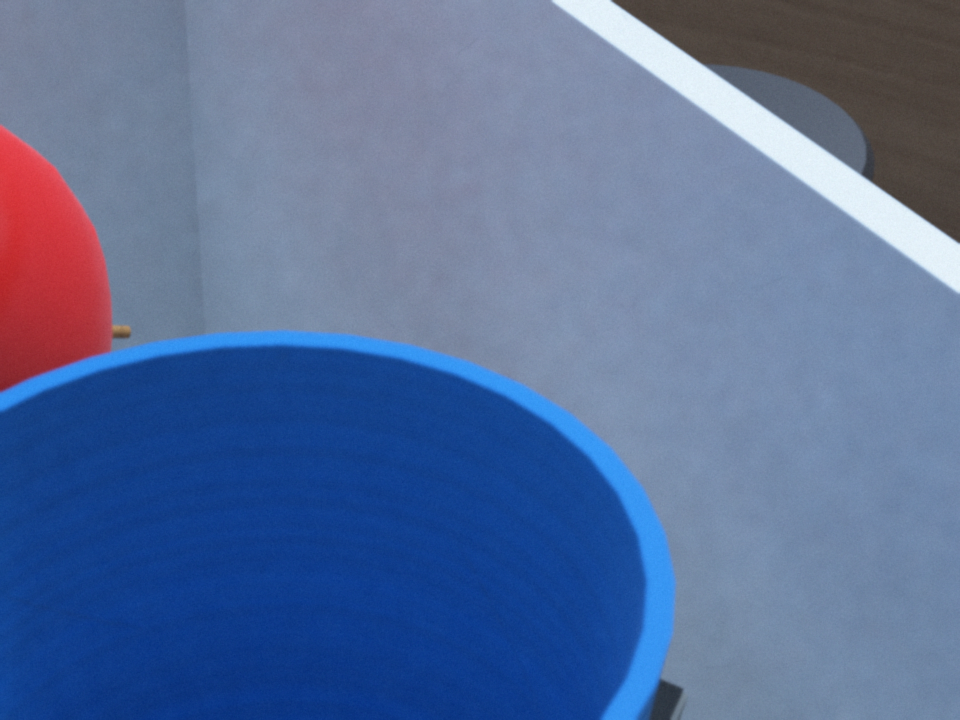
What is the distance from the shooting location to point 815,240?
33.0cm

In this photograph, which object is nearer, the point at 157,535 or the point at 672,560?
the point at 157,535

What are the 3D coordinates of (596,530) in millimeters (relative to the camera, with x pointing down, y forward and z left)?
(19, 249, -13)

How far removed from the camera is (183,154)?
0.523 metres

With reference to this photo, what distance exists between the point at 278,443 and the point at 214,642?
30 mm

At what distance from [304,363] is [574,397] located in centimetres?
14.6

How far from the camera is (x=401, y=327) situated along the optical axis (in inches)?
18.12

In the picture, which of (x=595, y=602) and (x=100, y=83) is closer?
(x=595, y=602)

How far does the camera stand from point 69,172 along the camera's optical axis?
1.662 feet

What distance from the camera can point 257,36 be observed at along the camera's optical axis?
0.473m

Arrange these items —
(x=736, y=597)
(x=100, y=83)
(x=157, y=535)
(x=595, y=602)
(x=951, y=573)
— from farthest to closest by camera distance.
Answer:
(x=100, y=83) → (x=736, y=597) → (x=951, y=573) → (x=157, y=535) → (x=595, y=602)

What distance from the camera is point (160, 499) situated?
273 mm

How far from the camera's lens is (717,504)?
1.240ft

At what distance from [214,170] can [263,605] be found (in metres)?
0.249

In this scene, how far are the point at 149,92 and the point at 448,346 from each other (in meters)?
0.112

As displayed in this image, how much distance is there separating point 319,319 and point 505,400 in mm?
240

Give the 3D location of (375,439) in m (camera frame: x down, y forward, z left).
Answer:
(0.010, 0.270, 0.013)

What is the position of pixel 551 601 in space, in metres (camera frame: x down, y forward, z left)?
(0.029, 0.261, -0.009)

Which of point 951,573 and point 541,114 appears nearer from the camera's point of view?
point 951,573

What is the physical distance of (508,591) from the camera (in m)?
0.268

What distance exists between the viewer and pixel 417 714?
0.938 ft

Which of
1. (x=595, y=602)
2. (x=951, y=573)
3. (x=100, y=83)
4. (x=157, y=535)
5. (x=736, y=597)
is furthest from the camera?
(x=100, y=83)

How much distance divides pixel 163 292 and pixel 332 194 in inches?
3.58
